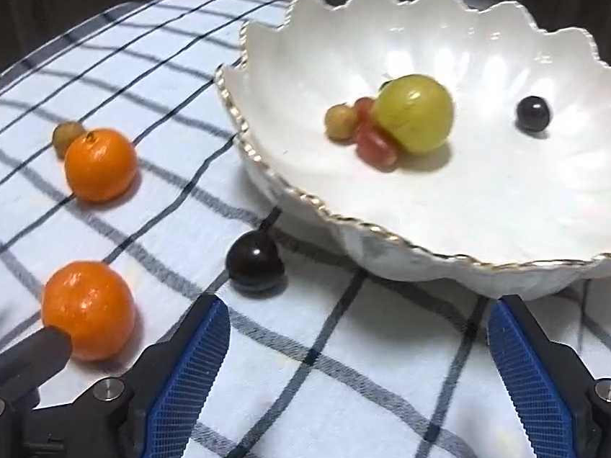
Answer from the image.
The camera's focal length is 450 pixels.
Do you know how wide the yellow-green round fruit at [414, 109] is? 0.05 m
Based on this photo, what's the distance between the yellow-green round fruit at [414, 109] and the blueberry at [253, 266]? 0.12 m
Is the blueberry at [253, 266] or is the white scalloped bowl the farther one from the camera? the white scalloped bowl
